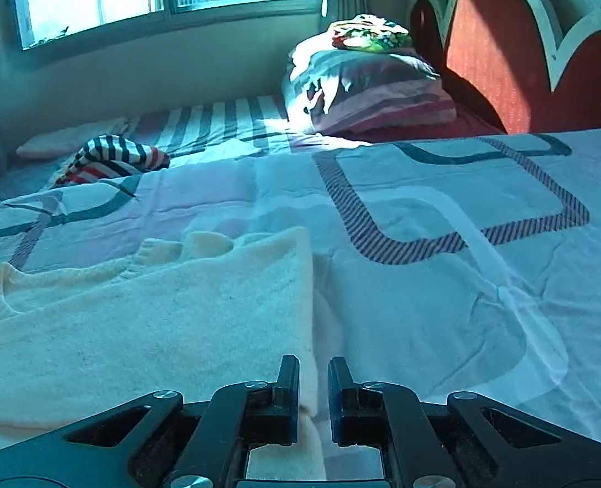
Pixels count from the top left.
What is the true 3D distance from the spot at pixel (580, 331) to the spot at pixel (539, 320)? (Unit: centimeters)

Roughly 3.1 cm

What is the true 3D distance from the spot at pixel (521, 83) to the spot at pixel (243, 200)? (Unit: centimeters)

Roughly 109.6 cm

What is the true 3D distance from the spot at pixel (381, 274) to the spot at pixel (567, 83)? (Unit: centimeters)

Roughly 98.2 cm

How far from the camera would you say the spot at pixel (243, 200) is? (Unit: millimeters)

Roughly 396 mm

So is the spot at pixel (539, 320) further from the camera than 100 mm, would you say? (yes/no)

Yes

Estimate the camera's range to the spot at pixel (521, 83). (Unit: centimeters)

Roughly 107.4 cm

